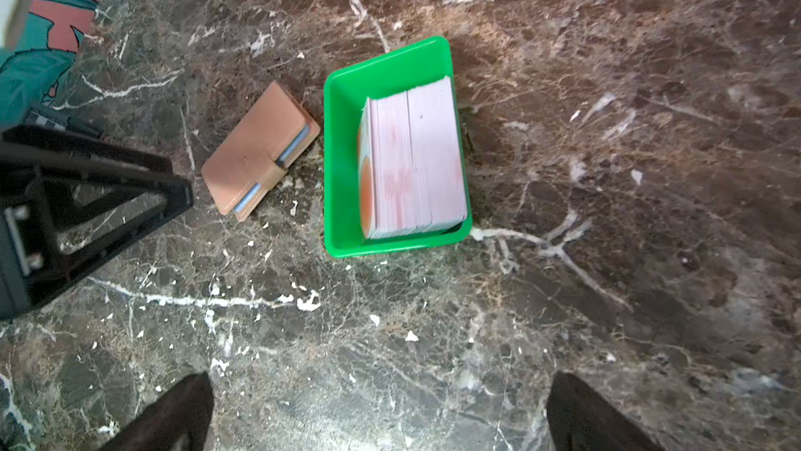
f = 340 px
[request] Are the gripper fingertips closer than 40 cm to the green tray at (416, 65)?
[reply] Yes
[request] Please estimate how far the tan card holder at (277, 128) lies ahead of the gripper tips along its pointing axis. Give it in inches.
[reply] 8.6 in or so.
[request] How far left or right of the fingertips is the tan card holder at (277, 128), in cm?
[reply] Roughly 8.5 cm to the left.
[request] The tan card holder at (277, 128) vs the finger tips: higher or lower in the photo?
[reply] In the photo, the tan card holder at (277, 128) appears higher than the finger tips.
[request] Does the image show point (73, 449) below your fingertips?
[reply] Yes.
